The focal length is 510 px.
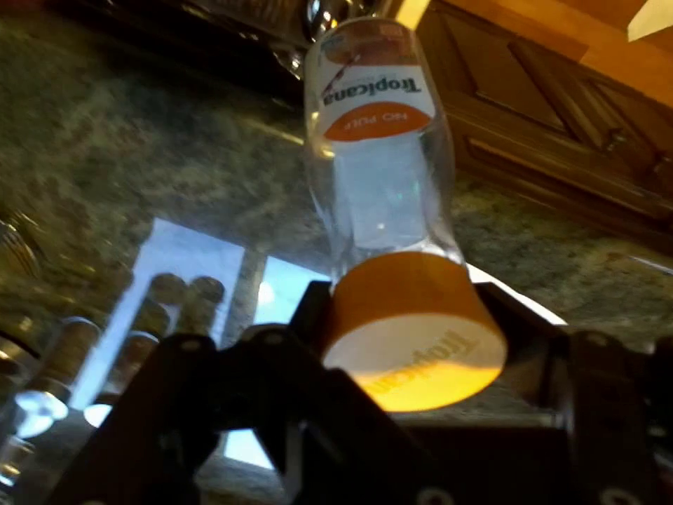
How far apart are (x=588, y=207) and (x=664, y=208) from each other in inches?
6.05

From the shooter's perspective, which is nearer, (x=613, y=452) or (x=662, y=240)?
(x=613, y=452)

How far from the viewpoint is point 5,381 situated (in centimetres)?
50.2

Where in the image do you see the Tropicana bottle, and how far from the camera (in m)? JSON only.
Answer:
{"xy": [386, 183], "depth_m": 0.166}

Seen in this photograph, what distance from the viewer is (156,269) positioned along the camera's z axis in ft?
1.48

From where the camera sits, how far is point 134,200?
1.325 ft

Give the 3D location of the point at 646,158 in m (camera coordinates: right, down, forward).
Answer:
(0.393, -0.119, 0.684)

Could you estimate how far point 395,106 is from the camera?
0.573 ft

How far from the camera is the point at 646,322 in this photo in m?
0.48

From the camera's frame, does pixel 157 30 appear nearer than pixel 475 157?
Yes

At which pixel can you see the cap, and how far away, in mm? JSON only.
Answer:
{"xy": [411, 288], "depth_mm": 137}

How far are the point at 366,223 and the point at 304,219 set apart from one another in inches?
9.93

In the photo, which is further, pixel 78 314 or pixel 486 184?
pixel 78 314

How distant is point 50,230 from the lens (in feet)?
1.39

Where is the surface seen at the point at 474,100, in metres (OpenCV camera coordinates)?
(0.154, -0.171, 0.593)

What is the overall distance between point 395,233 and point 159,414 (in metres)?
0.09

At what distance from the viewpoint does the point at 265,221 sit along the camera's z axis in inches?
16.30

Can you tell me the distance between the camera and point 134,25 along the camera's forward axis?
37.0 cm

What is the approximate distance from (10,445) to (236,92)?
1.342ft
